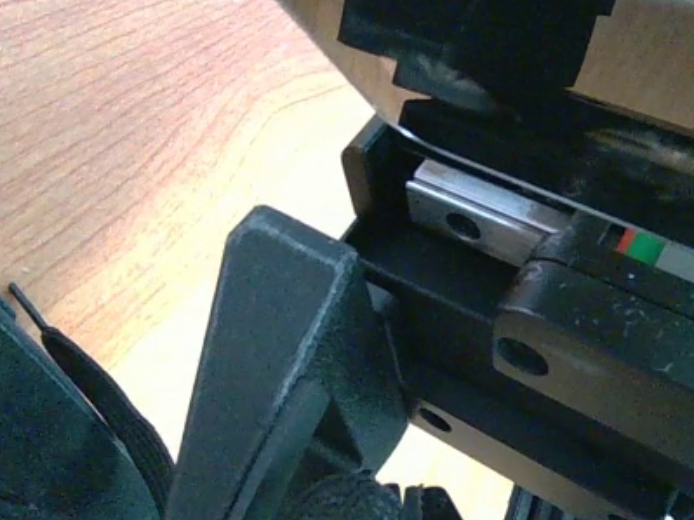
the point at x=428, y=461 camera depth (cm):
29
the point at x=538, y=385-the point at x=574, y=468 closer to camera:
point at x=538, y=385
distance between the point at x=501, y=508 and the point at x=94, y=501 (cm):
21
